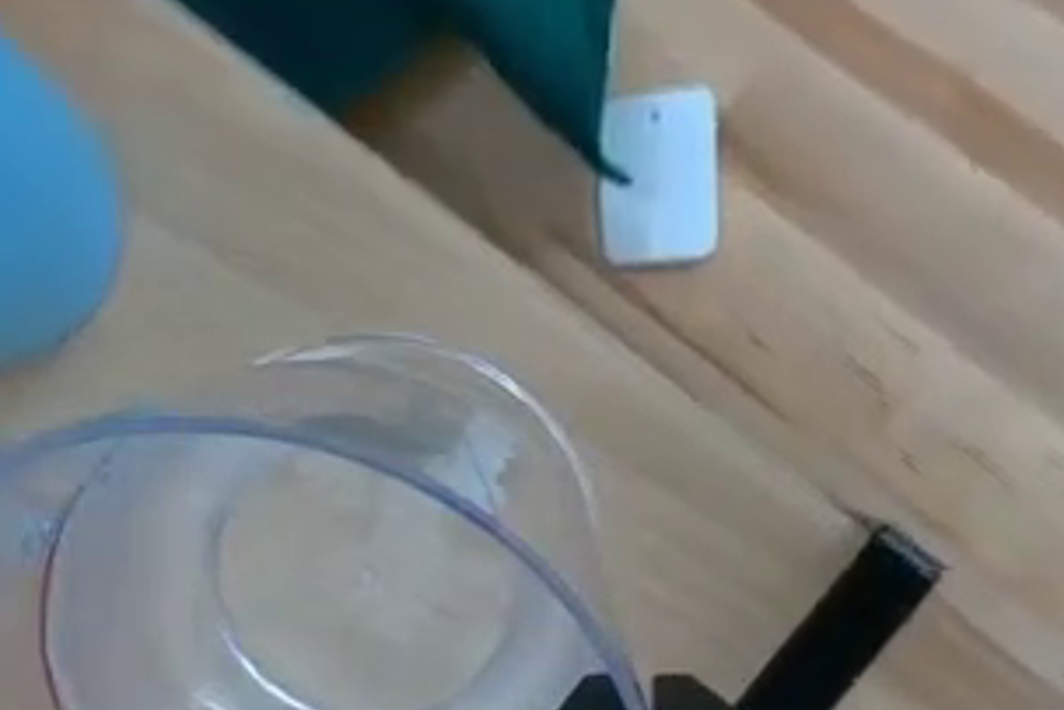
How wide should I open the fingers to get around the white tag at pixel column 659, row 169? Around 3.4 cm across.
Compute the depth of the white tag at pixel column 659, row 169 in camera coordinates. Somewhere near 33.6 cm.
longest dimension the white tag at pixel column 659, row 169 My estimate is 5.3 cm.
